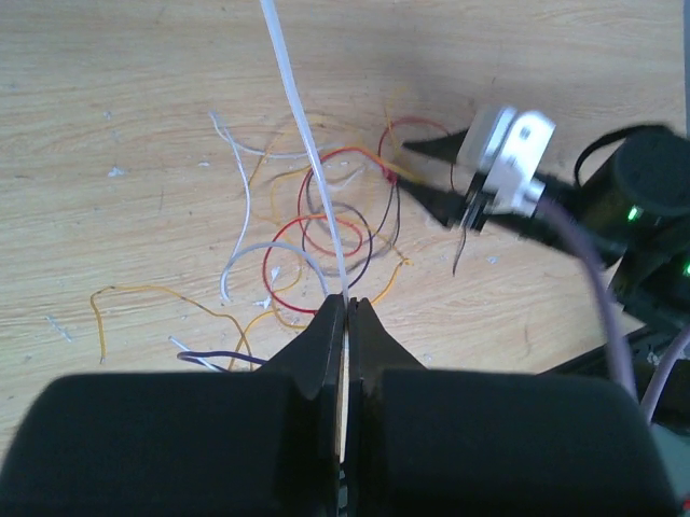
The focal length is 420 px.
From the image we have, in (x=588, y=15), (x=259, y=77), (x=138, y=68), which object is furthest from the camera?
(x=588, y=15)

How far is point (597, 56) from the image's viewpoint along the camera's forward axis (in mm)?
565

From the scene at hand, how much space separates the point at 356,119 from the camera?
1.357 ft

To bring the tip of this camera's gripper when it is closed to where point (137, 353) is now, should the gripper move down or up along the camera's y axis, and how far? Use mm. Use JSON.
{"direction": "down", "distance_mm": 58}

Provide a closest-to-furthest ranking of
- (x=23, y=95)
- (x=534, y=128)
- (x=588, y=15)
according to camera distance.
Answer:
(x=534, y=128) < (x=23, y=95) < (x=588, y=15)

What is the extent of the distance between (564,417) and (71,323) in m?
0.366

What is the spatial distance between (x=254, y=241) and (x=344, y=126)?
5.59 inches

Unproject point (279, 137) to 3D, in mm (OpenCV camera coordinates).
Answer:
(-59, -111, 381)

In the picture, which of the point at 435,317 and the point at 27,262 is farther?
the point at 435,317

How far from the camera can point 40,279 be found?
308 millimetres

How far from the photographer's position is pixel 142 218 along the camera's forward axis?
336mm

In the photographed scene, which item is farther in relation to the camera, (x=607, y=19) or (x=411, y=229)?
(x=607, y=19)

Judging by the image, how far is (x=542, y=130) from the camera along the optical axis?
0.265 metres

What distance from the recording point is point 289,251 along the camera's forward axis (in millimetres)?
392

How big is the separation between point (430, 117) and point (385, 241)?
0.472ft

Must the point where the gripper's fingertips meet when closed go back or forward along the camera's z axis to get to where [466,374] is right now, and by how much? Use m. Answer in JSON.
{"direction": "back", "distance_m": 0.115}

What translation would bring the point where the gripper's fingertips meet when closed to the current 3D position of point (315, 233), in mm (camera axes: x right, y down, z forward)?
(-22, -43, 253)

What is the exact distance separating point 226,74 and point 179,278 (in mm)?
177

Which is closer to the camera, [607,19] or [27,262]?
[27,262]

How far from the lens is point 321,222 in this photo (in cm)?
40.5

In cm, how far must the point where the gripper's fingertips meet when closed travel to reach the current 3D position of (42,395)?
11.7

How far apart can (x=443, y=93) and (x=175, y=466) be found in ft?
1.596

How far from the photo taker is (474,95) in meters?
0.477

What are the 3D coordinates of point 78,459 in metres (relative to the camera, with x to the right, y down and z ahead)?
(-0.019, 0.014, 0.030)

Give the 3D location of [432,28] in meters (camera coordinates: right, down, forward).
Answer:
(0.093, -0.247, 0.446)

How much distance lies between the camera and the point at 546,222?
0.329 m
